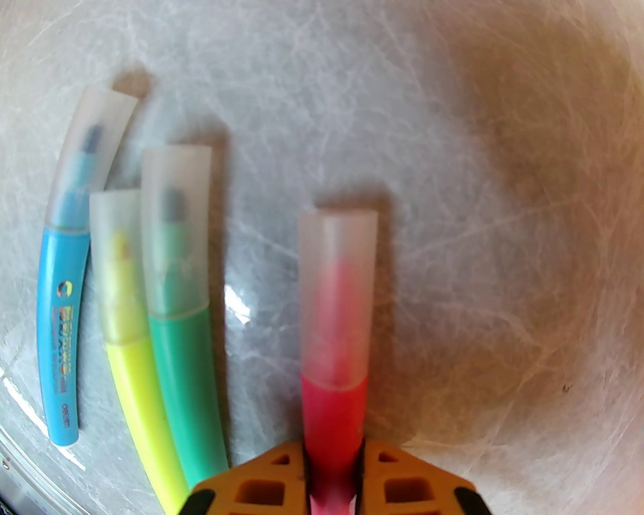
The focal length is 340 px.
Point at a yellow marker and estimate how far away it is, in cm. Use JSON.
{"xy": [112, 209], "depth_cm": 6.4}
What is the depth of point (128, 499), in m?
0.112
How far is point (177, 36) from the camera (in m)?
0.060
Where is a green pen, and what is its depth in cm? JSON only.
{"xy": [175, 183], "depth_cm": 6.2}
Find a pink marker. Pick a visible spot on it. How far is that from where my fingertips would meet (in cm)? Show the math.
Where the fingertips would meet: pixel (332, 444), depth ~ 9.0 cm
Pink marker: pixel (336, 238), depth ~ 6.2 cm
Ahead = object depth - fingertip depth = 6.2 - 9.0 = -2.8 cm
Right of the fingertips ~ 0.0 cm
Down from the fingertips ~ -5.6 cm
Total distance = sqrt(ahead**2 + right**2 + down**2) = sqrt((-2.8)**2 + 0.0**2 + (-5.6)**2) = 6.3 cm
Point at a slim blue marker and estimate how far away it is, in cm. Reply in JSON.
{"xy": [103, 111], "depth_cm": 5.9}
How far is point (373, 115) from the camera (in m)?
0.066
